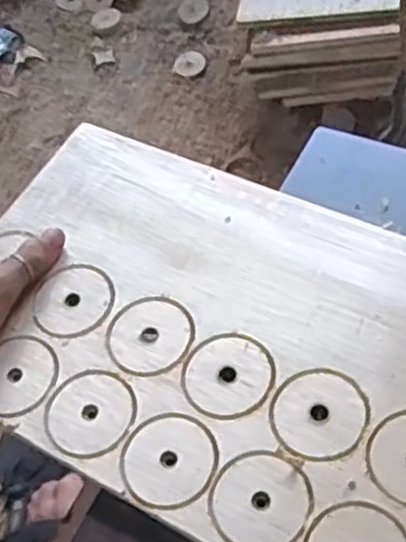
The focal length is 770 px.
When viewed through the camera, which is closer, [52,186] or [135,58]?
[52,186]

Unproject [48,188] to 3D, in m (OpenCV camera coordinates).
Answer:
(-0.115, -0.061, 0.573)

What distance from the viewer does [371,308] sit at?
0.471 meters

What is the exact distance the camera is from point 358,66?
108.8 cm

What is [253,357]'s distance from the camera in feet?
1.520

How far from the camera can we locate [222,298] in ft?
1.610

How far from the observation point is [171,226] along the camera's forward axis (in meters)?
0.535

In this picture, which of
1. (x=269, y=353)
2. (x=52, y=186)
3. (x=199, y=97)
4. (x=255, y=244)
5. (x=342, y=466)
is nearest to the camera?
(x=342, y=466)

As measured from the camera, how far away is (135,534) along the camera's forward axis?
0.420 m

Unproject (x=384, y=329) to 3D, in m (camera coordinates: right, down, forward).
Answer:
(0.110, 0.035, 0.462)

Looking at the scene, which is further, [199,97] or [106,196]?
[199,97]

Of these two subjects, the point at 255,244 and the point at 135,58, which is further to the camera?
the point at 135,58

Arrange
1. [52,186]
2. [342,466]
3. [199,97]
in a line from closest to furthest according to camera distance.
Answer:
[342,466]
[52,186]
[199,97]

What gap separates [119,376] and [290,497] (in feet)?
0.420

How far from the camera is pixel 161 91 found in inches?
50.72

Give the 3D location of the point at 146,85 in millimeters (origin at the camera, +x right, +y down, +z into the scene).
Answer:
(-95, -314, 1304)

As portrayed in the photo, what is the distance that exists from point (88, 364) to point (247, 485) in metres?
0.127

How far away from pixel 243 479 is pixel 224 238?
0.556ft

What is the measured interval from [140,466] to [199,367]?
0.070 metres

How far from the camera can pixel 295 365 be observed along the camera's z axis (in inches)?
17.88

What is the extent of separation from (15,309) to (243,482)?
19.3 centimetres

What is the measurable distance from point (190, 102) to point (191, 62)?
0.094 m

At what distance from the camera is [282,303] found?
18.95 inches
